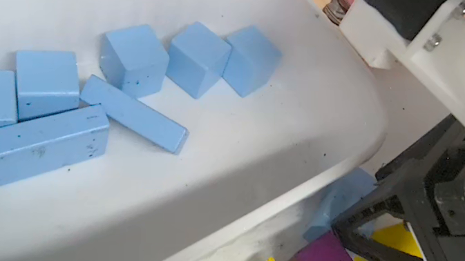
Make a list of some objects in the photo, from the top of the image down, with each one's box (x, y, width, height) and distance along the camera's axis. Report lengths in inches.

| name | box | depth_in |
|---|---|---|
| blue block | [167, 23, 64, 75] | 11.7 |
| blue block | [100, 25, 69, 72] | 10.9 |
| blue block | [223, 26, 59, 71] | 12.4 |
| blue block | [15, 51, 64, 70] | 9.8 |
| blue block | [81, 76, 107, 78] | 10.2 |

